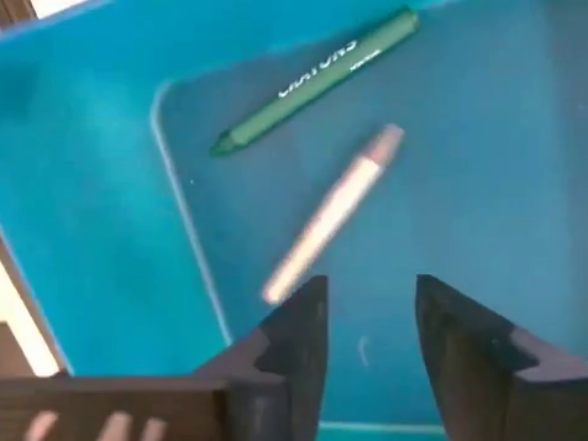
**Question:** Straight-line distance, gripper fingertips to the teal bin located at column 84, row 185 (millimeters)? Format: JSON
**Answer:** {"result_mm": 107}

